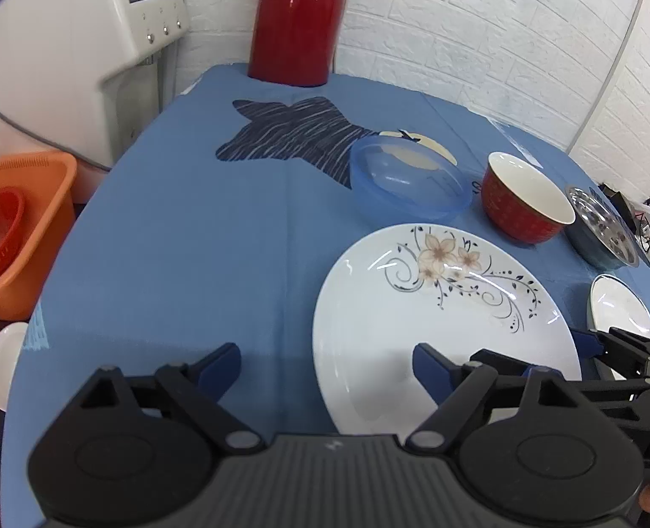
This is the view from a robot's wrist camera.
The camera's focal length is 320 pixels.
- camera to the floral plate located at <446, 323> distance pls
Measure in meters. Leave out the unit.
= 0.193
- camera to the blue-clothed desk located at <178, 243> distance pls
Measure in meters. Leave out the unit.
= 0.200
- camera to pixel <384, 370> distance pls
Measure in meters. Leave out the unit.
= 0.163
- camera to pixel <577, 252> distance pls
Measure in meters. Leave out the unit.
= 0.303
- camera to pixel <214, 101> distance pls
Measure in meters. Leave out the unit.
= 0.355
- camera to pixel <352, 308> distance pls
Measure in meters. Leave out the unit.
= 0.174
